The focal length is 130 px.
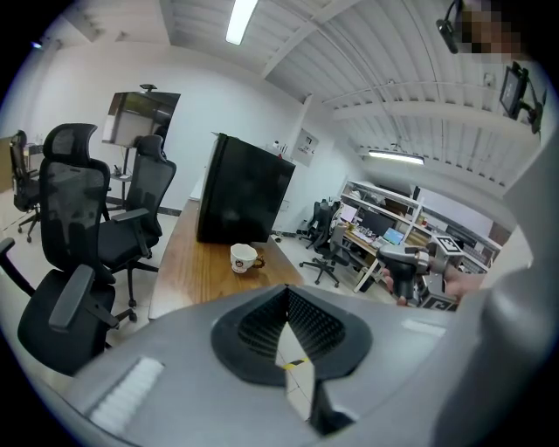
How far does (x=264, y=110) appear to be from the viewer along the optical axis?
180.5cm

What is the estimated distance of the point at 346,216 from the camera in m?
2.839

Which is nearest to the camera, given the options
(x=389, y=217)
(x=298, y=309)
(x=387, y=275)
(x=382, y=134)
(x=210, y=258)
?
(x=298, y=309)

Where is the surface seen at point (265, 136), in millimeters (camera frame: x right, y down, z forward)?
(-271, -1442, 2020)

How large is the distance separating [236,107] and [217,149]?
193.1cm

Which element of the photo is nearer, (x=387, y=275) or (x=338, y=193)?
(x=387, y=275)

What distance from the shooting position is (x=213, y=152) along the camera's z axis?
17.84 inches

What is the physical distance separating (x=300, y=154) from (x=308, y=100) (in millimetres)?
1088

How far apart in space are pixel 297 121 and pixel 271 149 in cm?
107.9

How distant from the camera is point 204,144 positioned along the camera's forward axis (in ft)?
5.418

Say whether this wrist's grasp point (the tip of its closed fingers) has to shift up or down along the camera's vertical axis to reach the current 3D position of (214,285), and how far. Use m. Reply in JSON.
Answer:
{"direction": "down", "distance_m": 0.165}

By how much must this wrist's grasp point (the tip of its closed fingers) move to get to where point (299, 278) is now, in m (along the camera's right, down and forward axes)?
(0.075, 0.221, 0.491)

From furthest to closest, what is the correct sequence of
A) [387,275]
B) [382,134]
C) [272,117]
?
[382,134] → [272,117] → [387,275]

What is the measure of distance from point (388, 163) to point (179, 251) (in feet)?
15.017

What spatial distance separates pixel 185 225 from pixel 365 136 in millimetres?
3796

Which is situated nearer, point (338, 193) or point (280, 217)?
point (280, 217)

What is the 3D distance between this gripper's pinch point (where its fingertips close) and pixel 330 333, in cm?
5.5

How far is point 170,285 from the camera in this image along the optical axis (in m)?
0.308

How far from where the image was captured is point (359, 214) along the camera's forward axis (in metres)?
3.143

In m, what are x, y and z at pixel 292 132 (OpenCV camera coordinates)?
(0.192, -1.659, 2.189)

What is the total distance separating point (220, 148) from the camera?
44.4 cm

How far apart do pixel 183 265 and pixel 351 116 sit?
3037mm

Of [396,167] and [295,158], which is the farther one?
[396,167]

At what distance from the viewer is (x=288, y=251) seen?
2.331m

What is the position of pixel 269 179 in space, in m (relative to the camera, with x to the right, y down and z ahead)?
(-0.058, -0.194, 0.596)

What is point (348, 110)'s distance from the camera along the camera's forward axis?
188.7 cm

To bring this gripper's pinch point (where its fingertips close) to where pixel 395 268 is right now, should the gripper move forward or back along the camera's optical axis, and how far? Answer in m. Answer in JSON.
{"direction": "forward", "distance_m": 0.095}
